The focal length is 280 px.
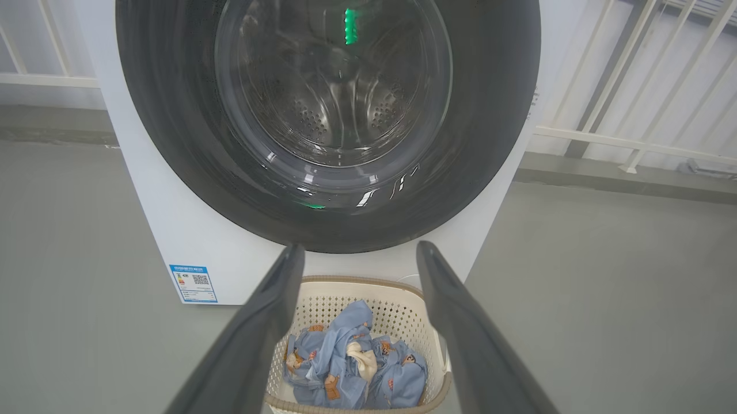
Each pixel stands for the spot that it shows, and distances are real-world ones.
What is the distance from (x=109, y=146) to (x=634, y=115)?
85.19 inches

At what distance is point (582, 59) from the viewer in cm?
107.2

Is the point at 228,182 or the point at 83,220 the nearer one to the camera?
the point at 228,182

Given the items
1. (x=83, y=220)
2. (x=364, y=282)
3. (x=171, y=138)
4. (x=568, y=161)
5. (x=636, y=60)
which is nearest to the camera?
(x=171, y=138)

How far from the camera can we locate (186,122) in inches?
13.52

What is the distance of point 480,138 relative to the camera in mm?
365

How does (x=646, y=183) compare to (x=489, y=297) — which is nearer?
(x=489, y=297)

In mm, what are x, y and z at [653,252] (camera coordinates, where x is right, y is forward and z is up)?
(951, 911, -170)

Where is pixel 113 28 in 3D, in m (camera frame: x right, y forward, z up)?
(-0.280, 0.296, 0.191)

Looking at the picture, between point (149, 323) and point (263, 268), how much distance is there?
255 millimetres

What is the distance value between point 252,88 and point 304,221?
196 millimetres

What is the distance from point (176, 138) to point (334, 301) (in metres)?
0.373

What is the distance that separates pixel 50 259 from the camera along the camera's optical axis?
61.4 centimetres

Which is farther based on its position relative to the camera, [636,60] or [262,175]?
[636,60]

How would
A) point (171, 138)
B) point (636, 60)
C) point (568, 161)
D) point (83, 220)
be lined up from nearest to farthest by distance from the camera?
point (171, 138), point (83, 220), point (636, 60), point (568, 161)

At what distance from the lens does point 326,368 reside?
0.408m

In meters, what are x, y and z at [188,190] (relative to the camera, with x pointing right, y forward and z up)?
(-0.265, 0.414, 0.015)

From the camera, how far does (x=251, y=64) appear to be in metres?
0.356

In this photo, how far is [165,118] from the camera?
1.090 feet

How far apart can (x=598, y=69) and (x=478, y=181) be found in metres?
1.155

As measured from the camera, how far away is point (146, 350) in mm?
488

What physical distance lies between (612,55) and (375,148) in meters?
1.215

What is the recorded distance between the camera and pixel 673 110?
111.6cm
